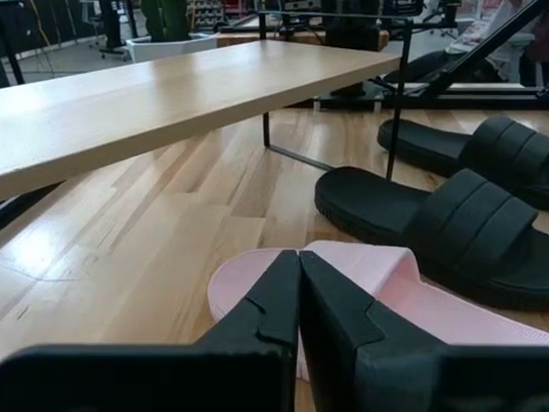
end effector approach offset of the slanted pink slide at (379,267) (centimetres): 12
the black slide at (517,269) left-right offset relative to the gripper (centimetres; positive means left): -17
the slanted pink slide at (379,267) horizontal side vs hand: right
the black slide at (517,269) ahead of fingertips along the gripper's pointing direction (centimetres): 15
